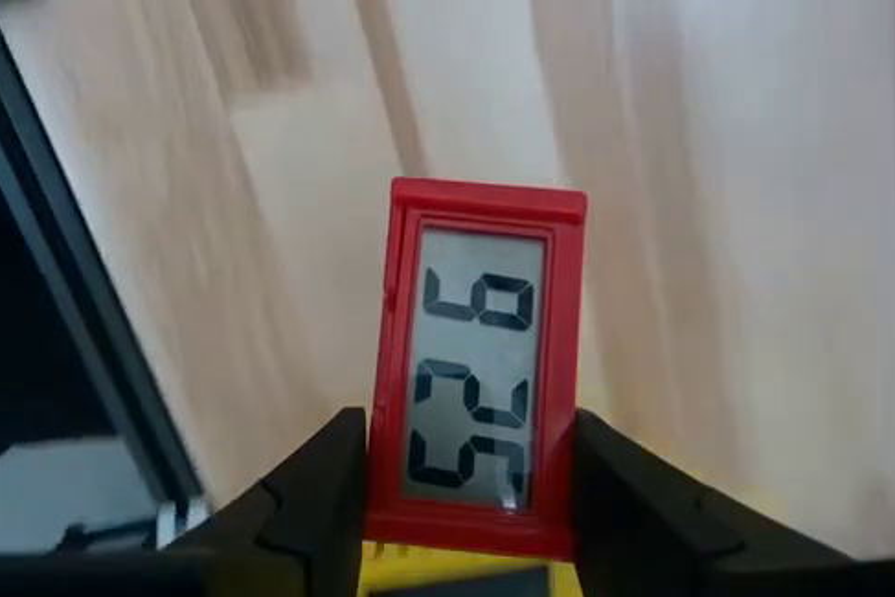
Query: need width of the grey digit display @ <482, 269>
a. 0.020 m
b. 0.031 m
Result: a
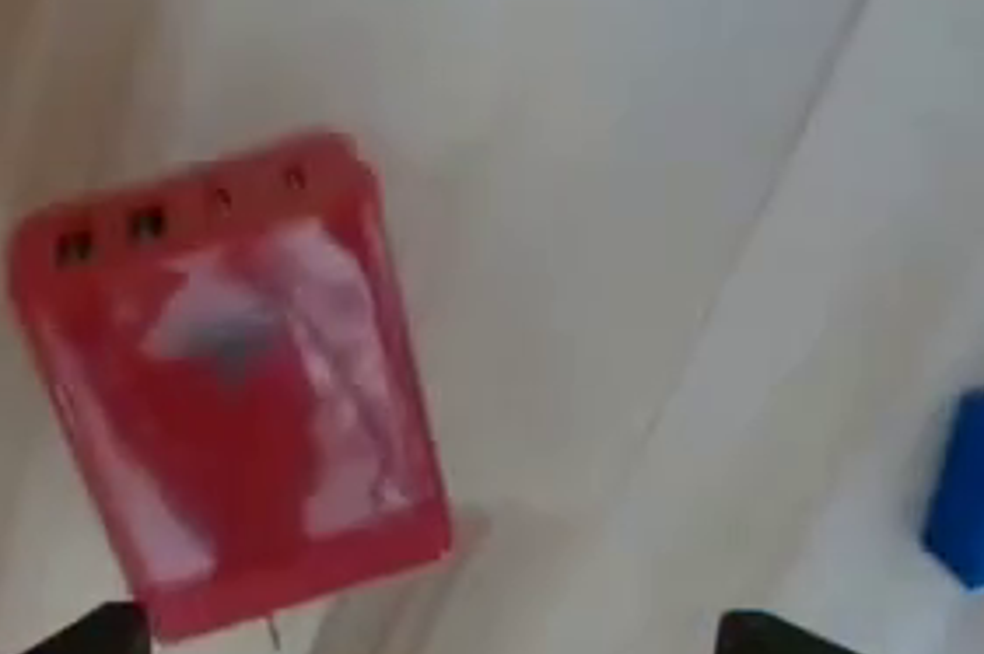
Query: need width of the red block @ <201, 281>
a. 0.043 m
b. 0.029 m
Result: a
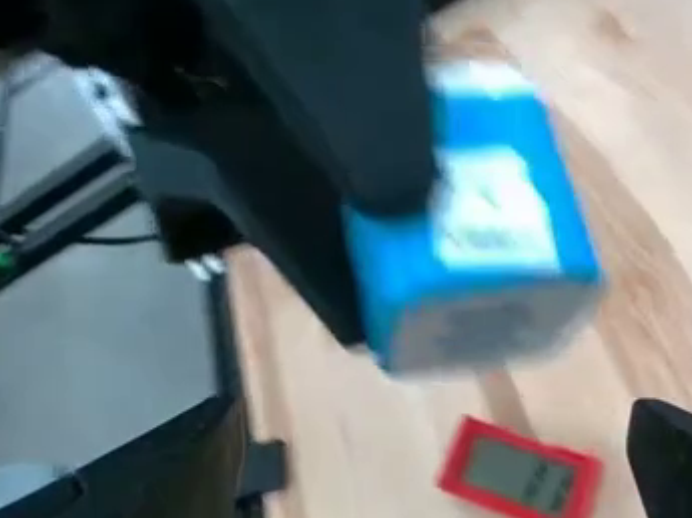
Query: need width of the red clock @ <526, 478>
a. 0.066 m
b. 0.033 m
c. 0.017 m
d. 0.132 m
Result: b
